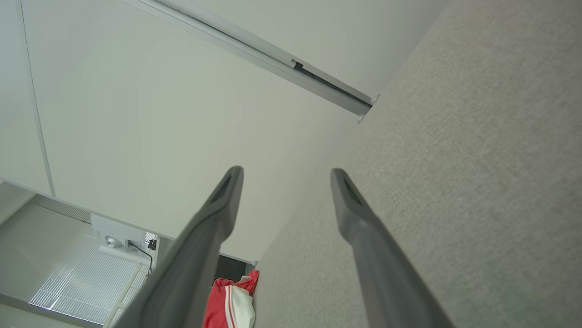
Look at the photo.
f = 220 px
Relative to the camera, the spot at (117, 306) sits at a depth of 231.9 centimeters.
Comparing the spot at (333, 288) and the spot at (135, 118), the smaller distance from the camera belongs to the spot at (333, 288).
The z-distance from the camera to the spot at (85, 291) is 229.7 centimeters.
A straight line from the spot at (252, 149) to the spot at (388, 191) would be 59.2 centimeters long.
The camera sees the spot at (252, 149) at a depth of 77.7 centimeters.
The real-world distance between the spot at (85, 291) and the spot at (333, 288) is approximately 329.0 centimeters.
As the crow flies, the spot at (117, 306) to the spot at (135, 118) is 269.5 centimeters.
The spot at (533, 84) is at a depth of 14.4 centimeters.
